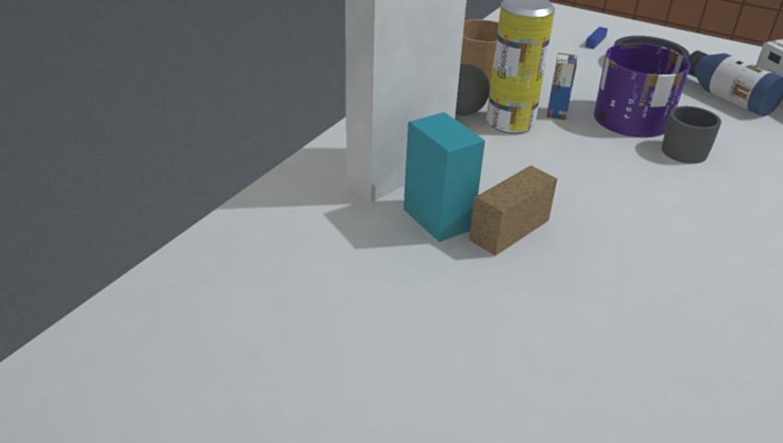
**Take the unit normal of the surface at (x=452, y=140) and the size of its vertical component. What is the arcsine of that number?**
90°

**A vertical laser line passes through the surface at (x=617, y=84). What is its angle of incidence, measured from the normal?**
89°

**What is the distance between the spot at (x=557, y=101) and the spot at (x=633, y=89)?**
8.2 cm

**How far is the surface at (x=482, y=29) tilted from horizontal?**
90°

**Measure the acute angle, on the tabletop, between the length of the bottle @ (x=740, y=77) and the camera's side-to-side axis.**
57°

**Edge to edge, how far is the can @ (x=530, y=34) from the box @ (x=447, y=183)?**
14.7 cm

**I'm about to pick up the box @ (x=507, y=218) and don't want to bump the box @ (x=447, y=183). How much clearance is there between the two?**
0.7 cm

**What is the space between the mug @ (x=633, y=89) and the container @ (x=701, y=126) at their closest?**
1.1 cm

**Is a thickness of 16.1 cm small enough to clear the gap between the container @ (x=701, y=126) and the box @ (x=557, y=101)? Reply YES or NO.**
NO

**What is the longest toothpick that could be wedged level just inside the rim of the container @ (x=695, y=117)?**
4.3 cm

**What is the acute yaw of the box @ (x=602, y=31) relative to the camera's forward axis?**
30°

